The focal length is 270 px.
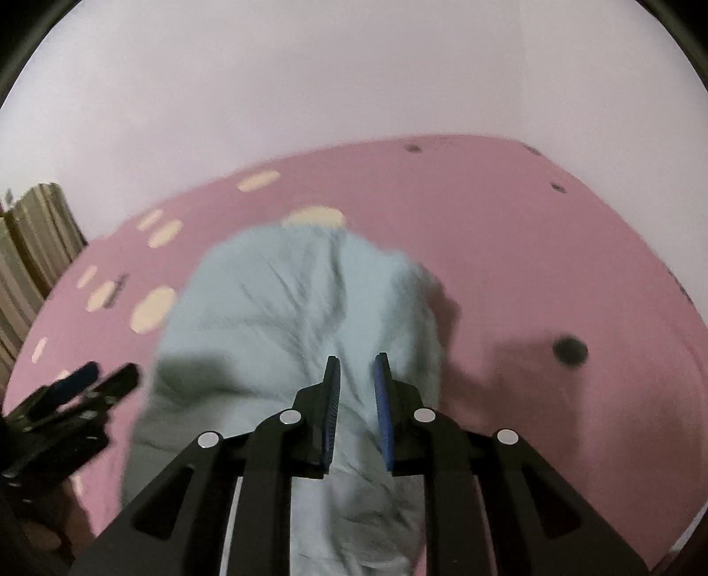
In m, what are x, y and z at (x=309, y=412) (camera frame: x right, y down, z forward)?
(-0.015, 0.037, 0.081)

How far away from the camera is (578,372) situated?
170 millimetres

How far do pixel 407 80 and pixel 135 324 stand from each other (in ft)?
2.578

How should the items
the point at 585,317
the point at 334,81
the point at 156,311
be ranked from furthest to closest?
the point at 334,81 → the point at 156,311 → the point at 585,317

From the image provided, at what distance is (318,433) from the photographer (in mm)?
72

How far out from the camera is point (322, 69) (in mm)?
504

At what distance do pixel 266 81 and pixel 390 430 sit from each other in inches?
30.44

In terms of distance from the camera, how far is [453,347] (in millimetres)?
217

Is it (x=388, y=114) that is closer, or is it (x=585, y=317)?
(x=585, y=317)

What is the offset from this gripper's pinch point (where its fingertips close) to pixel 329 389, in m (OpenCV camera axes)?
(-0.011, -0.004, -0.037)

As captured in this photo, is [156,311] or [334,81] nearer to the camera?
[156,311]

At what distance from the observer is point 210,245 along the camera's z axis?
41.5cm

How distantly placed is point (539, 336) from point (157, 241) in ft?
2.283

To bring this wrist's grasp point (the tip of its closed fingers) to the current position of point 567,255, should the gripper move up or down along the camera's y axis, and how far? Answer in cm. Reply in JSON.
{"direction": "up", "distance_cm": 8.9}

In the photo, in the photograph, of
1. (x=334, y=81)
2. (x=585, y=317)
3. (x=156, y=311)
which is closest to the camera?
(x=585, y=317)

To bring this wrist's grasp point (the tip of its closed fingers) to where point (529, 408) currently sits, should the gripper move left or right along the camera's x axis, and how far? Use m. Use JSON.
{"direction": "right", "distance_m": 0.128}

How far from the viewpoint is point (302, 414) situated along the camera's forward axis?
0.080m

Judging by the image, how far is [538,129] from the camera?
1.794ft

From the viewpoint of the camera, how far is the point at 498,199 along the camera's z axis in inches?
14.98

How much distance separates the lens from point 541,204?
362 mm

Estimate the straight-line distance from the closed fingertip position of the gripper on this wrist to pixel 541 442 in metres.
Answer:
0.147

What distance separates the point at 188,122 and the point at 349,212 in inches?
24.38

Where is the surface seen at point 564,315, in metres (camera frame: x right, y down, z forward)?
(0.203, 0.019, 0.213)

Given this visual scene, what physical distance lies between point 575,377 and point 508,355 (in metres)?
0.067

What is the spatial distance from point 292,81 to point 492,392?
0.752 m

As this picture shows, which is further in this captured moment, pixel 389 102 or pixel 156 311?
pixel 389 102

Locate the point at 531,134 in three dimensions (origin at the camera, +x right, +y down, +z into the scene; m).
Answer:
(0.519, -0.483, 0.591)
